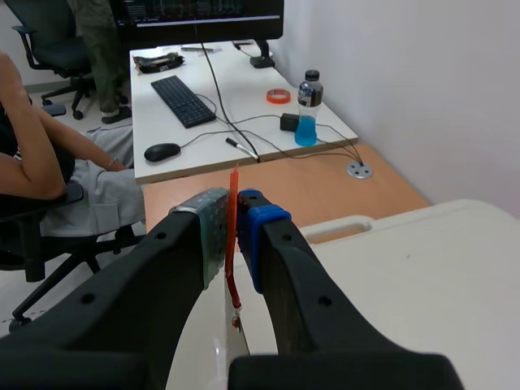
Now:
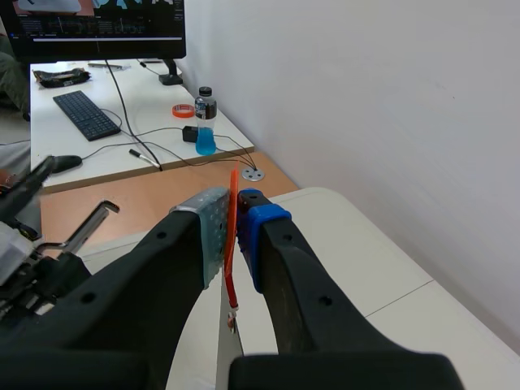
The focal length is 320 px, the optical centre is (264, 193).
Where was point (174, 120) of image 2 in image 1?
[269, 106]
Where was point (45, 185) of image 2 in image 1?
[147, 174]
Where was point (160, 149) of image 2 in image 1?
[257, 138]
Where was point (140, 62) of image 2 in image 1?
[235, 44]
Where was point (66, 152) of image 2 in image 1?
[165, 139]
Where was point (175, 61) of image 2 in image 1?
[268, 42]
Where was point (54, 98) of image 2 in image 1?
[152, 84]
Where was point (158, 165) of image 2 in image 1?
[256, 156]
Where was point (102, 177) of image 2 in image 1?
[201, 167]
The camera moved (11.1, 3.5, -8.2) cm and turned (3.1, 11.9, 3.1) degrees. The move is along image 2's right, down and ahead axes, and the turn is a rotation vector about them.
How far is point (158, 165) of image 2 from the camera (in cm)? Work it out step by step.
In image 1: (256, 156)
Lens distortion: small
Without the rotation = (256, 156) rotated by (-3.1, -11.9, -3.1) degrees = (187, 175)
Shift in x = 187 - 158 = 29 px
Pixels from centre = 187 - 264 = -77 px
Depth = (focal length * move right - pixels from centre * move ahead) / shift = (320 * 11.1 - (-77) * (-8.2)) / 29 = (3552 - 631.4) / 29 = 2920.6 / 29 = 100.7 cm
